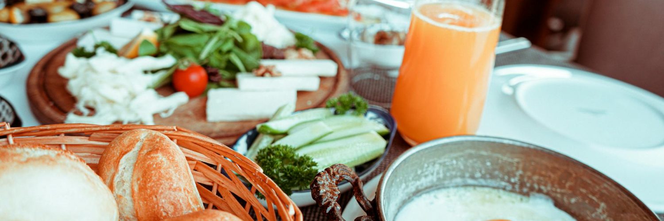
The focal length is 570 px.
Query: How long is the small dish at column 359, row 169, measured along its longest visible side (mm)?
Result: approx. 115 millimeters
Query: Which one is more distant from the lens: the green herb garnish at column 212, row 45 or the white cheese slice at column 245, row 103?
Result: the green herb garnish
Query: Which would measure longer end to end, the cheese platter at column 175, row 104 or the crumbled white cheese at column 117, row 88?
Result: the cheese platter
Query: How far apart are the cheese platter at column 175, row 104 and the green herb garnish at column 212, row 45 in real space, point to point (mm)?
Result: approx. 103 millimeters
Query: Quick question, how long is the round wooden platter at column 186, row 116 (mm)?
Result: approx. 284 millimeters
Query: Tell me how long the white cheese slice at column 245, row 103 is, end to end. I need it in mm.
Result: approx. 82 millimeters
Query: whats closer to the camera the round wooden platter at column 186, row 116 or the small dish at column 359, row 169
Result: the small dish
